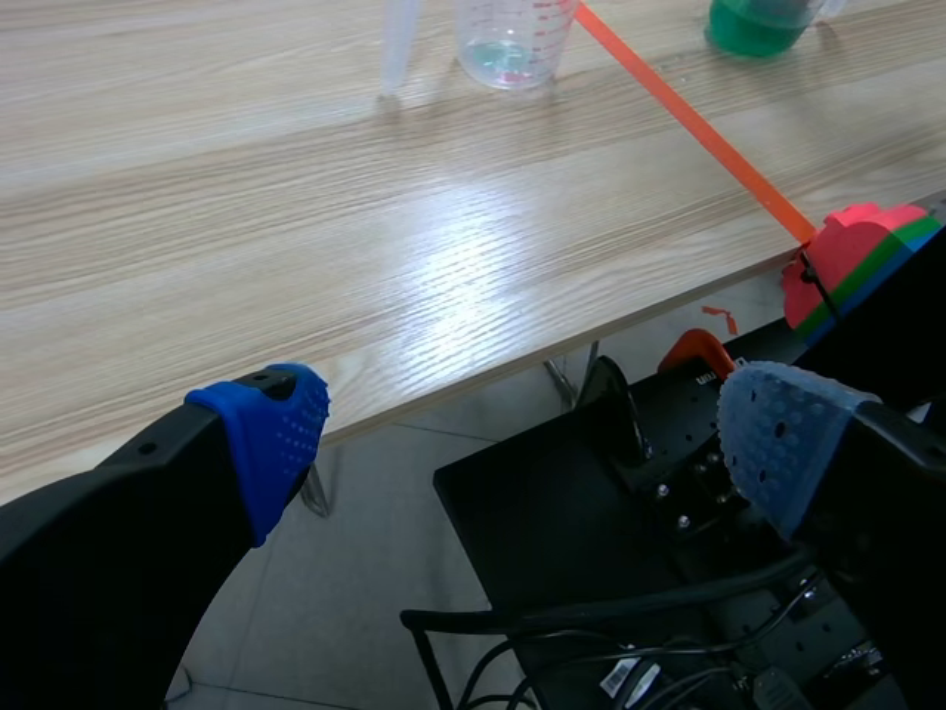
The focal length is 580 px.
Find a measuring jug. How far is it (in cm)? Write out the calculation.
Position in the image: (510, 36)
Edge pixels: (457, 45), (563, 45)
Size in the image = 563 − 457 = 106 px
Actual size ≈ 7.2 cm
Depth = focal length × actual size / size in the image = 580 × 7.2 / 106 = 39.4 cm
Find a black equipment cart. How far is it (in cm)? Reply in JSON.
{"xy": [651, 562], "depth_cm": 47.3}
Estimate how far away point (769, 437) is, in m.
0.103
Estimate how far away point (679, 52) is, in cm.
45.8
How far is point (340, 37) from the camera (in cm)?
42.0
